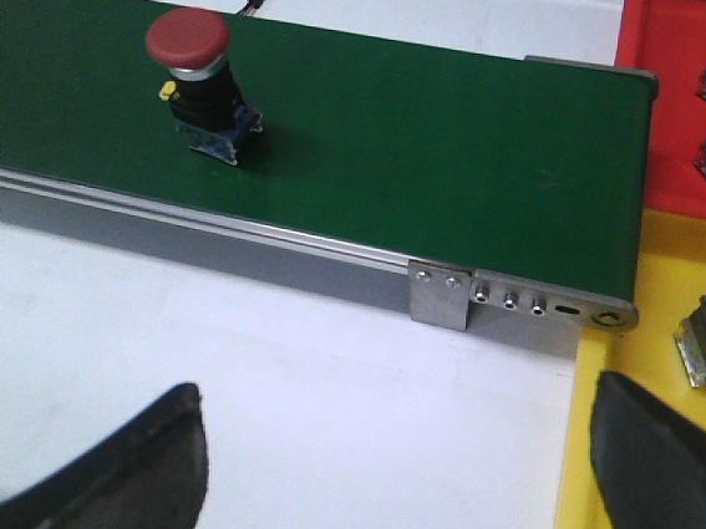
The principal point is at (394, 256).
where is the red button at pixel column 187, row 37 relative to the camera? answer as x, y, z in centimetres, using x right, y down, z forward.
-9.7, -10.3, 29.0
